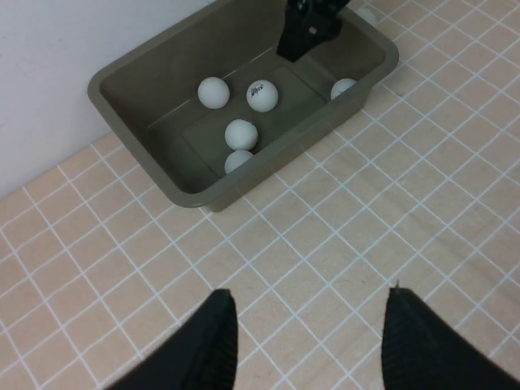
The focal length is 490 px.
Query: Give me the width of the ball at (213,90), please.
Result: I'd say 3.9 centimeters.
Query: So how far away from us is the ball at (213,90) in this picture?
Result: The depth is 61.7 centimeters.
